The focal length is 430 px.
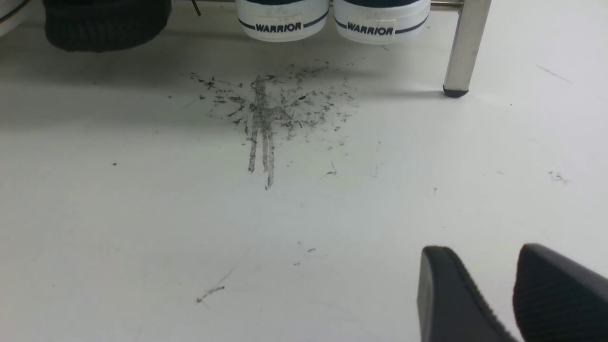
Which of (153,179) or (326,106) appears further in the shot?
(326,106)

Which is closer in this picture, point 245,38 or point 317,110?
point 317,110

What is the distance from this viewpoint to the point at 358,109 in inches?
14.65

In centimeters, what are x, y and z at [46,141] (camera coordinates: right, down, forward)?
(-20.7, -2.7, 34.7)

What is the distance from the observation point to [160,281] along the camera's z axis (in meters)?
0.25

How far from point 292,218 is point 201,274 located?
0.07m

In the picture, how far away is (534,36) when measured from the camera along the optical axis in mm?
463

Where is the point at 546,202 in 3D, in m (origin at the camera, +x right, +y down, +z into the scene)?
(0.162, 0.019, 0.290)

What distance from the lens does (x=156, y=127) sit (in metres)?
0.36

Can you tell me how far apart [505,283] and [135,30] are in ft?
0.98

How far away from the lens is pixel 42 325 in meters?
0.23

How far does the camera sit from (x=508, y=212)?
0.28m

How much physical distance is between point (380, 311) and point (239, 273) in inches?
3.29

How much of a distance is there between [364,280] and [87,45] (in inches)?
9.92

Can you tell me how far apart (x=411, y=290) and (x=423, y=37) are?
0.32m

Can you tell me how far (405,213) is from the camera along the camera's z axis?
0.935ft

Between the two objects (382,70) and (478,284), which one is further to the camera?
(382,70)

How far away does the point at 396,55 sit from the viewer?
439 mm

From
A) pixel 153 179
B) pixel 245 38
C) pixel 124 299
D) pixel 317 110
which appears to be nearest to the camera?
pixel 124 299

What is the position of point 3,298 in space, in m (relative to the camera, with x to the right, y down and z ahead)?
(-0.172, 0.070, 0.245)

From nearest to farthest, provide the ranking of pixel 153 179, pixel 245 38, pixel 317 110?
pixel 153 179 → pixel 317 110 → pixel 245 38

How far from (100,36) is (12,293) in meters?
0.18

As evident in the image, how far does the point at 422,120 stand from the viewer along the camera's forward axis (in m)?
0.36
